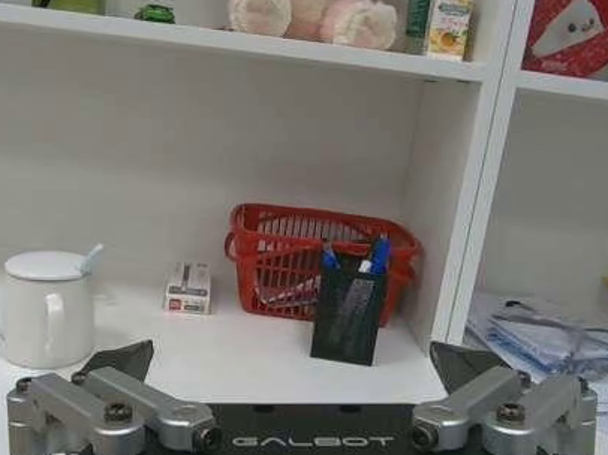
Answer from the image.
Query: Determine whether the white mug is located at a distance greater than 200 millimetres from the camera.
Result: Yes.
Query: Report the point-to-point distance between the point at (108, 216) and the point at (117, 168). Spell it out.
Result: Seventy-seven millimetres.
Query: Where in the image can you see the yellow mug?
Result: Not in frame.
